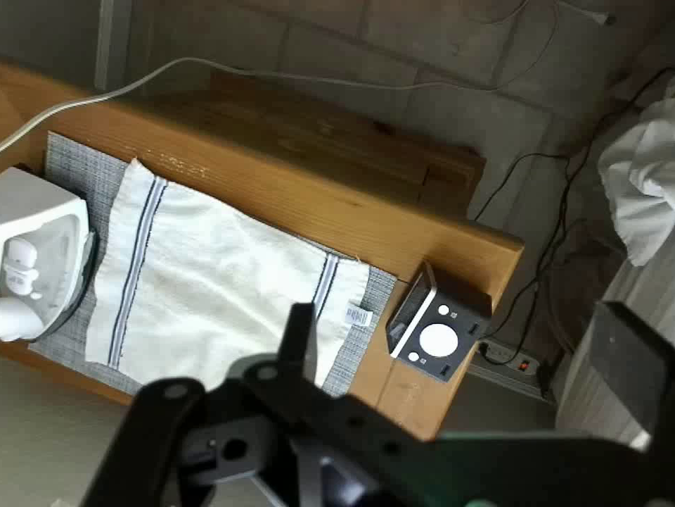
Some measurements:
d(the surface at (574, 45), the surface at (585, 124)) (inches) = 6.5
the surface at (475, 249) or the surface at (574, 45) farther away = surface at (574, 45)
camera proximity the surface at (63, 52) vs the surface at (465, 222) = surface at (465, 222)
